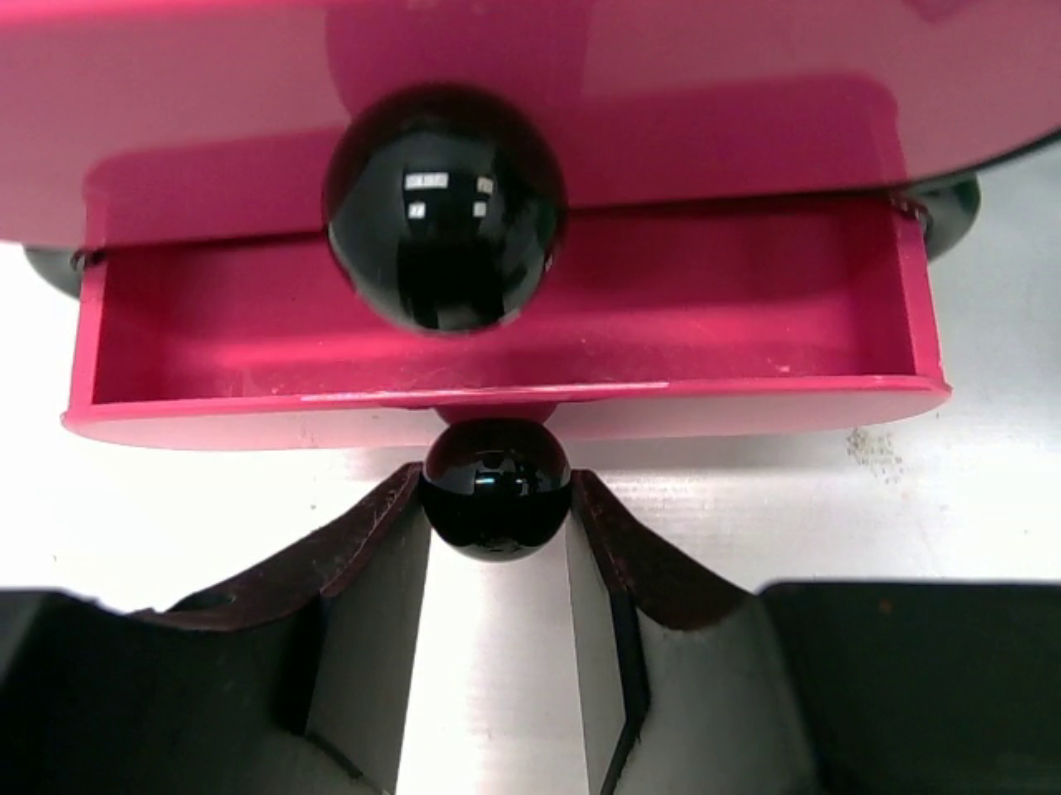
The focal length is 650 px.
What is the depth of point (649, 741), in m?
0.063
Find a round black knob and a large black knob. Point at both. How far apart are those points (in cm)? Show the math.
Round black knob: at (494, 481), depth ≈ 12.3 cm
Large black knob: at (443, 189), depth ≈ 6.8 cm
Gap in the image plane ≈ 3.7 cm
Depth gap = 12.3 - 6.8 = 5.5 cm
Straight-line distance = √(gap in the image plane² + depth gap²) = √(3.7² + 5.5²) = 6.6 cm
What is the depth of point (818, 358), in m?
0.137
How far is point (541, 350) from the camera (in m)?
0.148
